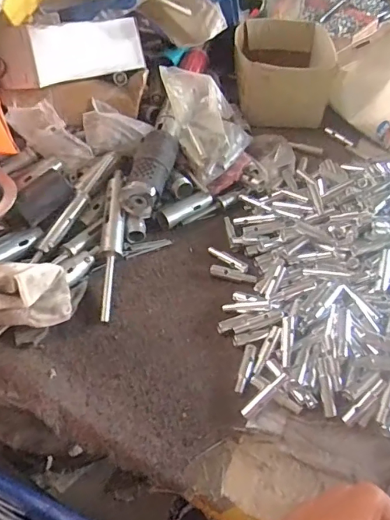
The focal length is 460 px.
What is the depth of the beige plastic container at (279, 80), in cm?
72.9
